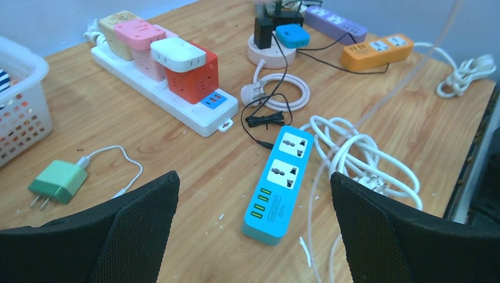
<question>From the camera's view, the pink plug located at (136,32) is on which side of the blue USB socket block located at (267,214): left or right?
(1) left
(2) right</question>
<answer>(1) left</answer>
<question>After the blue USB socket block located at (267,214) and the pink plug trade places, the pink plug ends up on which side of where it started in the image, left or right?
(1) right
(2) left</question>
<answer>(1) right</answer>
